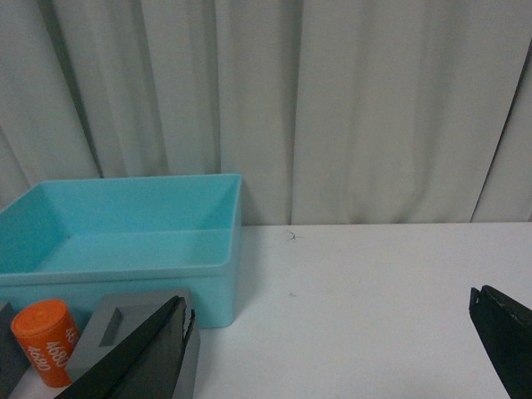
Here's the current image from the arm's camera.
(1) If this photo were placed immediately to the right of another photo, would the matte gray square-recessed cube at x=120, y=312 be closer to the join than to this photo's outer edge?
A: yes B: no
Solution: A
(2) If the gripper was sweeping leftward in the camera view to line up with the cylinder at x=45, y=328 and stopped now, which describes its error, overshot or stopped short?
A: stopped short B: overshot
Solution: A
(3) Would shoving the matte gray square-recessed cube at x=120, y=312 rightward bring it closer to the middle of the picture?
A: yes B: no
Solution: A
